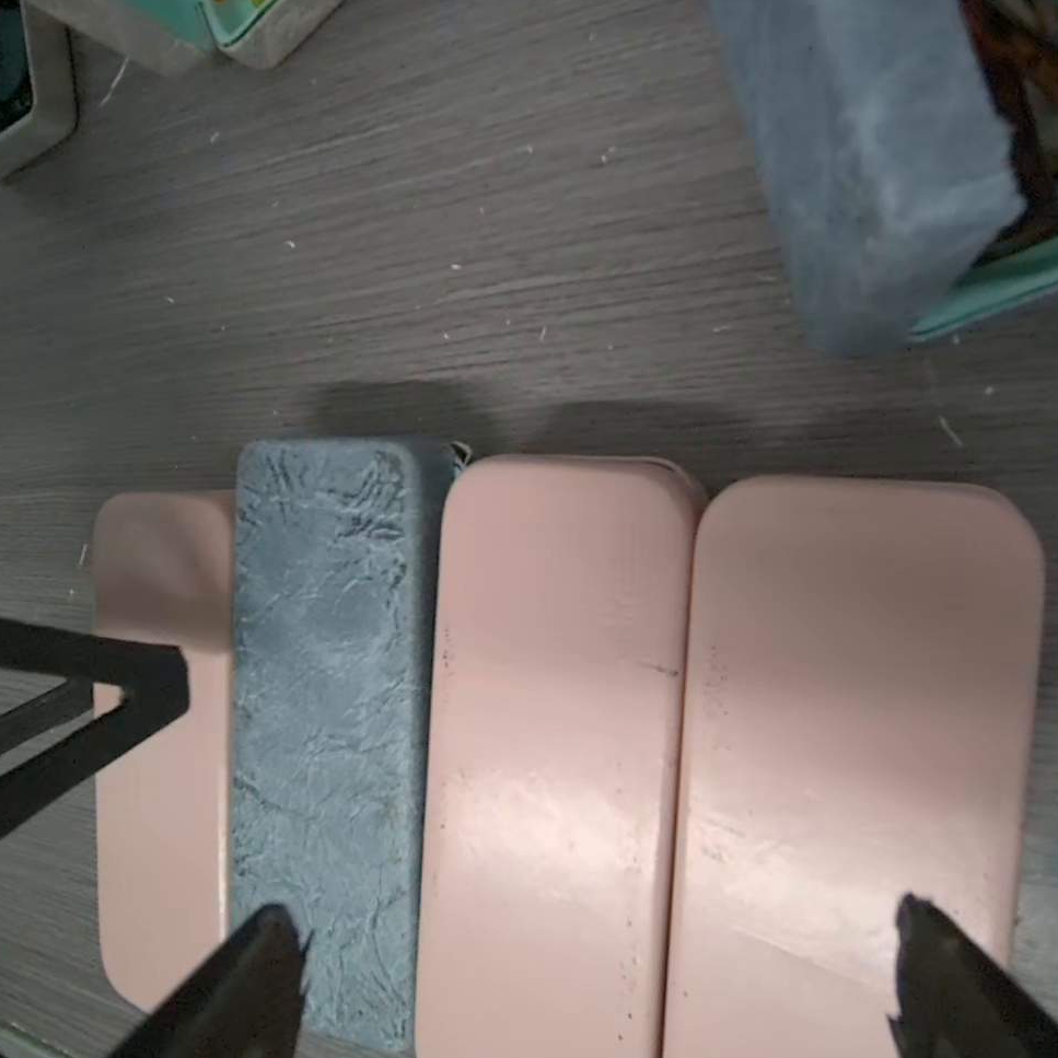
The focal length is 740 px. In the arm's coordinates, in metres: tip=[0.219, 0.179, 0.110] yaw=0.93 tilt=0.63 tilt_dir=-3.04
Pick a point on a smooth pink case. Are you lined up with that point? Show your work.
Smooth pink case: pixel (864, 589)
Spot straight below the gripper: (769, 773)
Error right in the picture ≈ 0.019 m
Error up in the picture ≈ 0.037 m
Picture right, in the arm's axes = (cos(yaw), sin(yaw)) = (cos(0.93), sin(0.93)) = (0.598, 0.802)
Picture up, in the arm's axes = (-sin(yaw), cos(yaw)) = (-0.802, 0.598)
Move = error right × picture right + error up × picture up = 0.019 × (0.598, 0.802) + 0.037 × (-0.802, 0.598) = (-0.018, 0.037) m
Target = tip + move = (0.219, 0.179) + (-0.018, 0.037) = (0.201, 0.216) m
Length of the move = √((-0.018)² + 0.037²) = 0.041 m
Lined up (within 0.02 m)? 0.041 ≥ 0.02, so no
